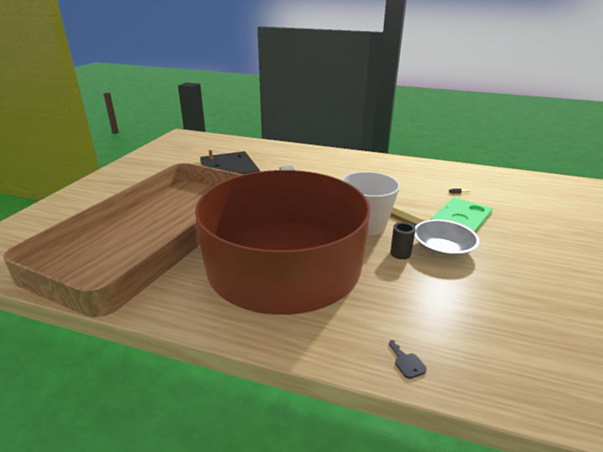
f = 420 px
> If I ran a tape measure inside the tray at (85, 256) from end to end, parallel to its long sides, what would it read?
35.5cm
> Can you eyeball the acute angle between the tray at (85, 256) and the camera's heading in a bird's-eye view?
25 deg
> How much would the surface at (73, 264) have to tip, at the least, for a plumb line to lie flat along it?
90 deg
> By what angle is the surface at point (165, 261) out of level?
90 deg
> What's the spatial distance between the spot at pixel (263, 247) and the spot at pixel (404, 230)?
21.0cm
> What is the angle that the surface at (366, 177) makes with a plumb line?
11 deg
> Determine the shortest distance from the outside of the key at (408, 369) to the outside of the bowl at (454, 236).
17.3cm
